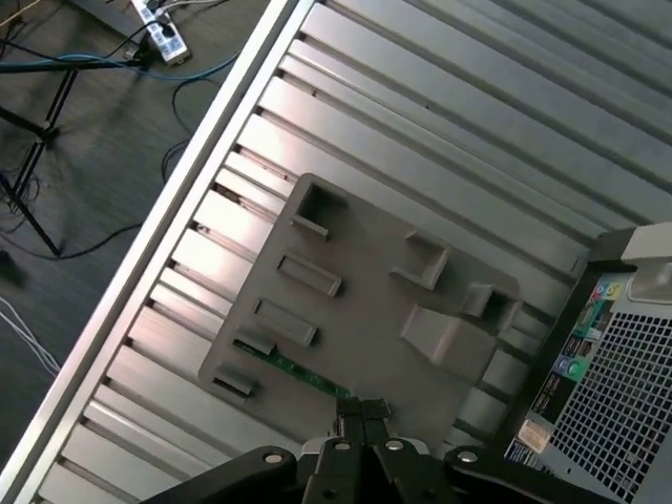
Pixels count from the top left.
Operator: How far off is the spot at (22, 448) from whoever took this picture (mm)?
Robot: 362 mm
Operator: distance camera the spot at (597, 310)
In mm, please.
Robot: 329 mm
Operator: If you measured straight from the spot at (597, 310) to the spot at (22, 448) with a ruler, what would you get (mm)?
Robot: 502 mm
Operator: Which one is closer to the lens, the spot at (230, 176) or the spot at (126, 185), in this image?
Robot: the spot at (230, 176)
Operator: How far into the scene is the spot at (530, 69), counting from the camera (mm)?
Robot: 374 mm
